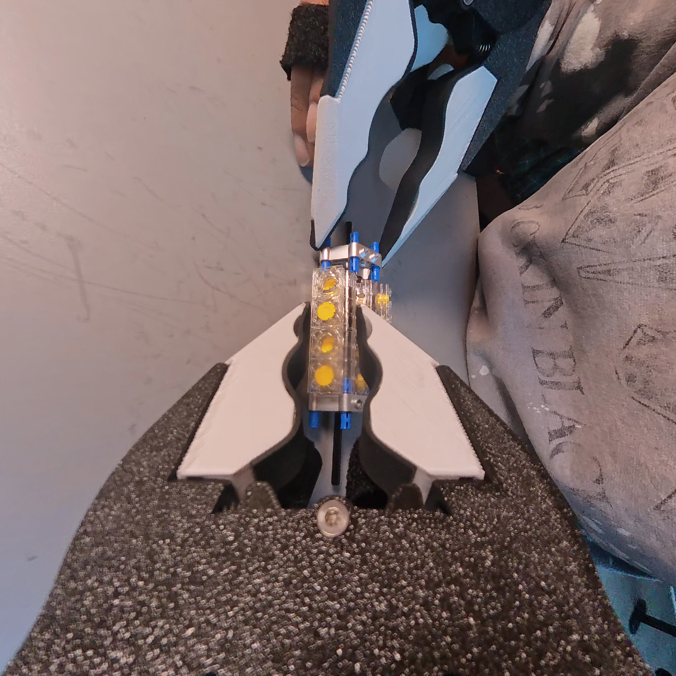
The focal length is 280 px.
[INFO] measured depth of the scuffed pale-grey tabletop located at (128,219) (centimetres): 11
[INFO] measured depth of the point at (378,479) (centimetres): 8
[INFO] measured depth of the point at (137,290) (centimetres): 11
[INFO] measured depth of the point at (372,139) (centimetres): 22
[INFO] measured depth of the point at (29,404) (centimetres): 9
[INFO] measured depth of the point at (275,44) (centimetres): 17
